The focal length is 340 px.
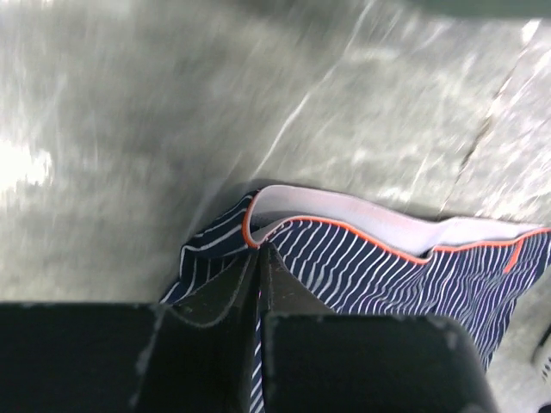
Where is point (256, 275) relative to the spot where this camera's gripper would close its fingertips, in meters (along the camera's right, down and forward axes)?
(0.000, 0.005, -0.034)

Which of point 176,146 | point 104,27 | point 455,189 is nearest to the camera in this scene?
point 104,27

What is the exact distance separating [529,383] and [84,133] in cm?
59.5

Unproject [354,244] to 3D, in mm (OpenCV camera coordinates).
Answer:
(43, 19, 181)

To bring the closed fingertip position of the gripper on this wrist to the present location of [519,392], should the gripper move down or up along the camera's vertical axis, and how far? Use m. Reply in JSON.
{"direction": "down", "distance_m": 0.231}

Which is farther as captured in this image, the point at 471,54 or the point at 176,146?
the point at 471,54

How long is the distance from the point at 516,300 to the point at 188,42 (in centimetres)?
36.1

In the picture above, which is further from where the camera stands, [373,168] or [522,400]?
[522,400]

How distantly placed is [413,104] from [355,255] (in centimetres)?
8.3

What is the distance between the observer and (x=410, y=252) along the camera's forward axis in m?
0.21

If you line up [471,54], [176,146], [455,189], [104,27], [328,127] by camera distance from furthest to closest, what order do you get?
[455,189] → [471,54] → [328,127] → [176,146] → [104,27]

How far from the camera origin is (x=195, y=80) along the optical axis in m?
0.11

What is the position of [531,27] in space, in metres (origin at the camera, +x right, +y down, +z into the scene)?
(0.138, -0.097, 0.179)

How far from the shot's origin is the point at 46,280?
0.12 metres

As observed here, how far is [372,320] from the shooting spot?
1.30 inches

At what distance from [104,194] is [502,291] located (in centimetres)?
32.5

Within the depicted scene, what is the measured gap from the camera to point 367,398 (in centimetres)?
2.9

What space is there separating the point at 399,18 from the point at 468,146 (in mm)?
92

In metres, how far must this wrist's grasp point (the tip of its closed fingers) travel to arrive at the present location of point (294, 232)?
0.02

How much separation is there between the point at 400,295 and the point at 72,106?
20.9cm

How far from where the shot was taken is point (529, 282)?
309 millimetres

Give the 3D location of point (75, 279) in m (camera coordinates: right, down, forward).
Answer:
(-0.073, 0.026, 0.122)

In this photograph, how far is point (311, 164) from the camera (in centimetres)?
14.9

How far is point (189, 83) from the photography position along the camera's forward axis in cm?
11.4

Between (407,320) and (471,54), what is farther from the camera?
(471,54)

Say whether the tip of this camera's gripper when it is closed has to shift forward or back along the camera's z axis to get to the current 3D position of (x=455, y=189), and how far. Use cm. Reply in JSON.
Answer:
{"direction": "forward", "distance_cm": 5.6}

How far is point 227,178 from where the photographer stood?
0.13m
